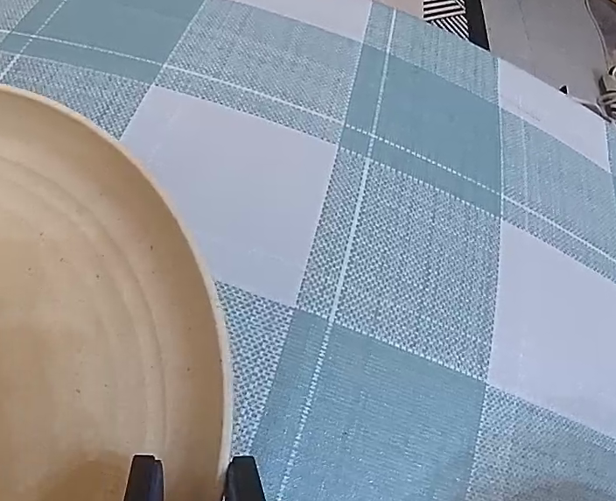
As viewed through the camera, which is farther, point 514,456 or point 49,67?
point 49,67

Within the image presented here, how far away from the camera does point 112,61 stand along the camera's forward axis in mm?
214

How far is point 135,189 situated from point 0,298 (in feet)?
0.177

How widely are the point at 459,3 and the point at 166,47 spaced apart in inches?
52.59

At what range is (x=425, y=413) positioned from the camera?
17.6cm

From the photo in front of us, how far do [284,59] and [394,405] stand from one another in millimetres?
158

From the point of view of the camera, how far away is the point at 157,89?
211 millimetres

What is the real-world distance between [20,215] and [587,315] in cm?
23.3

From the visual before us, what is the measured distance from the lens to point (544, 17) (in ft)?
4.854

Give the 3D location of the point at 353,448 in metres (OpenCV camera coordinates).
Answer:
(0.016, 0.062, 0.163)

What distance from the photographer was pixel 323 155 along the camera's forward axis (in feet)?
0.709

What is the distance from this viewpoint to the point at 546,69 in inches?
51.02

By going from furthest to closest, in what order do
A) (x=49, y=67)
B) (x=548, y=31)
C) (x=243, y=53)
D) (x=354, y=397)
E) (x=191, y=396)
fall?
(x=548, y=31)
(x=243, y=53)
(x=49, y=67)
(x=354, y=397)
(x=191, y=396)

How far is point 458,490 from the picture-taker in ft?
0.548

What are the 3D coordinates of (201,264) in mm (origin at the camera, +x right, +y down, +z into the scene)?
(-28, 4, 142)

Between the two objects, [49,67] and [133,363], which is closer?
[133,363]

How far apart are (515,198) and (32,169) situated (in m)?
0.203

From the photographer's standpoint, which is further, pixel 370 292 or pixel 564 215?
pixel 564 215

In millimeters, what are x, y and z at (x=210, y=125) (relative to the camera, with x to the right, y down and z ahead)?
(-37, -50, 208)

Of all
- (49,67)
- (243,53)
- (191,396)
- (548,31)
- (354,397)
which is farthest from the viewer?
(548,31)

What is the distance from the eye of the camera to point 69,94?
19.9 cm

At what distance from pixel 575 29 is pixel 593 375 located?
1.729 meters

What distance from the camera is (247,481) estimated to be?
0.327ft
